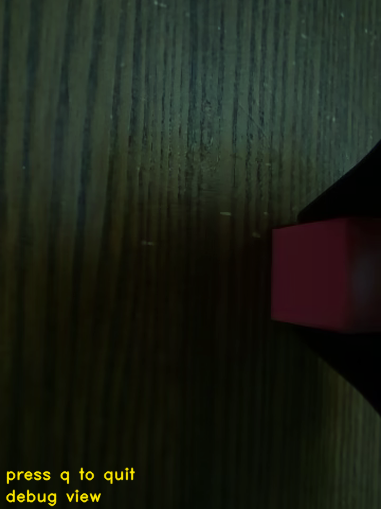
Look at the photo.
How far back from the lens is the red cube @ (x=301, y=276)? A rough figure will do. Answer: I'd estimate 9 cm.
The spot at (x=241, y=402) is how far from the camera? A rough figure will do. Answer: I'd say 9 cm.
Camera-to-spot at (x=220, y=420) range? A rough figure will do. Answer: About 9 cm from the camera.
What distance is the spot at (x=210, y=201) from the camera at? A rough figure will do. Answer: It's roughly 9 cm from the lens.
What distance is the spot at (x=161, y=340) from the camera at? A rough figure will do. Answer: Estimated at 9 cm.
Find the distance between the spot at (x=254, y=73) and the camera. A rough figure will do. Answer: 10 cm from the camera.
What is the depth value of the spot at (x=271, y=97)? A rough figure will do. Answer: The camera is 10 cm from the spot at (x=271, y=97).
